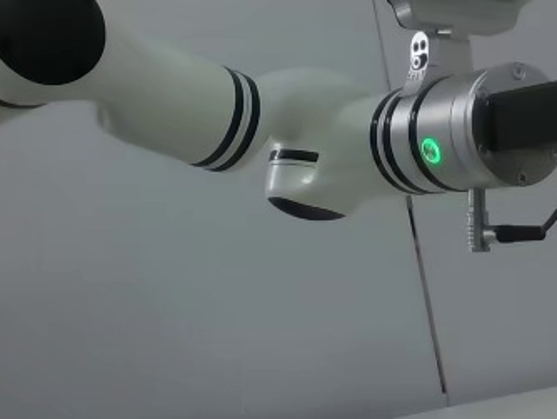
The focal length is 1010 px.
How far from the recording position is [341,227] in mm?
863

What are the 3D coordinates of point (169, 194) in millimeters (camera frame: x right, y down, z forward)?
(-93, -13, 859)

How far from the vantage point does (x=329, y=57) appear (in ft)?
2.777

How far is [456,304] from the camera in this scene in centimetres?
87.0

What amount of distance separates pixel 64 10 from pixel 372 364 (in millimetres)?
525

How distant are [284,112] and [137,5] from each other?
341 millimetres

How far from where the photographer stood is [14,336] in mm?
868

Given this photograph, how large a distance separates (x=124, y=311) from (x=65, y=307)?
49mm

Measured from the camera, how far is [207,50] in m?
0.847

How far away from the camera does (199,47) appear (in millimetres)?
848

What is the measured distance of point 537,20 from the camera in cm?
83.9

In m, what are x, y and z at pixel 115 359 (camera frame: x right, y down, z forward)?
(-0.138, 0.128, 0.871)

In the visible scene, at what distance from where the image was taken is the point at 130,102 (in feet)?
1.577

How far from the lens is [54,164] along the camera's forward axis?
856 mm

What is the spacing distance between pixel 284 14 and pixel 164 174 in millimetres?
169

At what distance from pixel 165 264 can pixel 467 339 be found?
0.881ft

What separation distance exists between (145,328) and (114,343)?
0.030 metres

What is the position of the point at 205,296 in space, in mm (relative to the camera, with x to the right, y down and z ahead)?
(-62, 74, 868)
